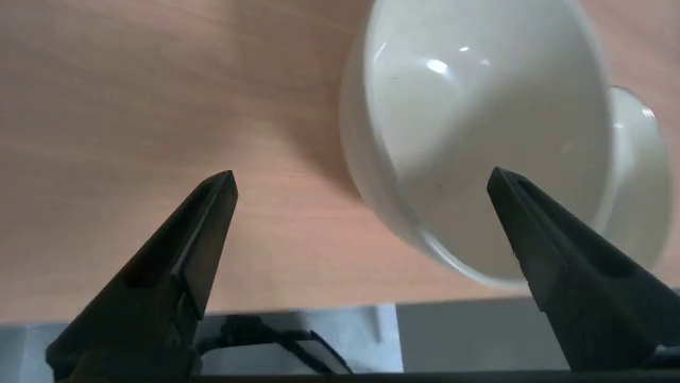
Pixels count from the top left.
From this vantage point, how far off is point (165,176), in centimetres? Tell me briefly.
Seen from the camera, point (165,176) lies at a depth of 13 cm.
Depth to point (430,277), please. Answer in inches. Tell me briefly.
Relative to the camera, point (430,277) sits at a depth of 7 in.
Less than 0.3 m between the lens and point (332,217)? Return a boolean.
true
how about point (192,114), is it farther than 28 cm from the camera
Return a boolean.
false
